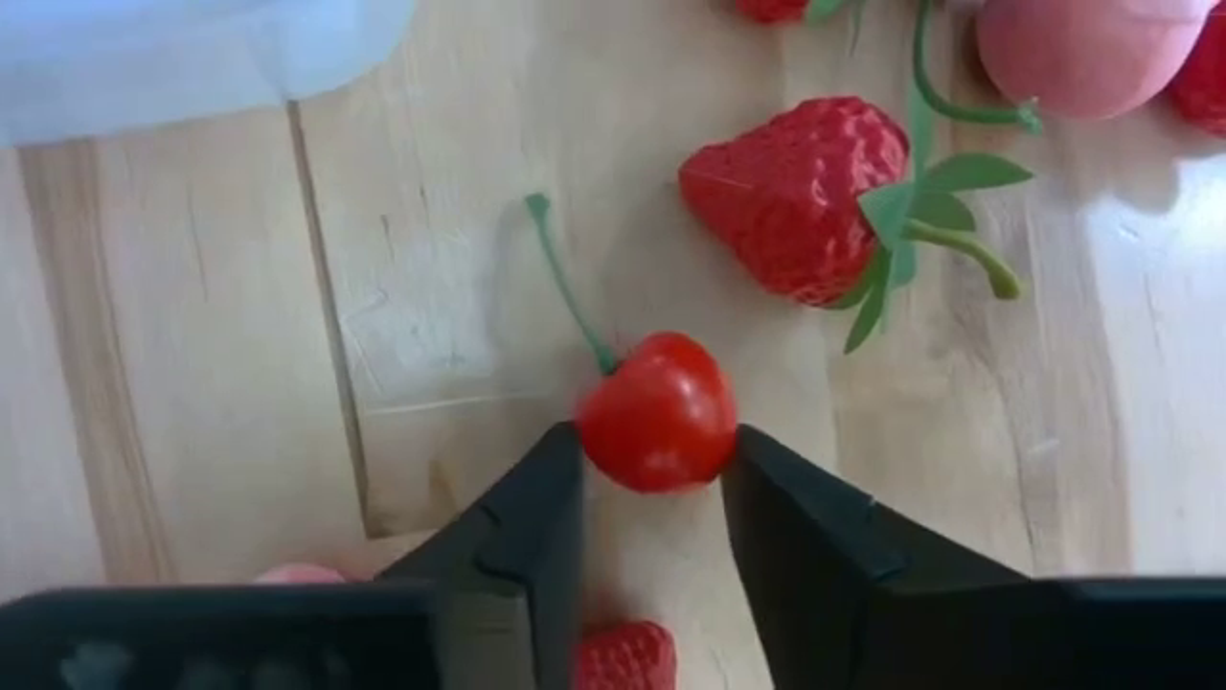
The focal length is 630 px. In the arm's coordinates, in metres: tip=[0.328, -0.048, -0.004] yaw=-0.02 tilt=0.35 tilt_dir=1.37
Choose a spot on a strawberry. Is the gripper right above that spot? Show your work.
Strawberry: pixel (627, 652)
Going straight down, the gripper lands at: (670, 451)
Offset right in the picture ≈ -0.007 m
Offset up in the picture ≈ -0.033 m
Picture right, in the arm's axes = (cos(yaw), sin(yaw)) = (cos(-0.02), sin(-0.02)) = (1.000, -0.020)
Picture up, in the arm's axes = (-sin(yaw), cos(yaw)) = (0.020, 1.000)
Move = offset right × picture right + offset up × picture up = -0.007 × (1.000, -0.020) + (-0.033) × (0.020, 1.000) = (-0.008, -0.033) m
New position = tip + move = (0.328, -0.048) + (-0.008, -0.033) = (0.320, -0.081) m
Distance to move = √((-0.008)² + (-0.033)²) = 0.034 m
Lined up (within 0.02 m)? 0.034 ≥ 0.02, so no
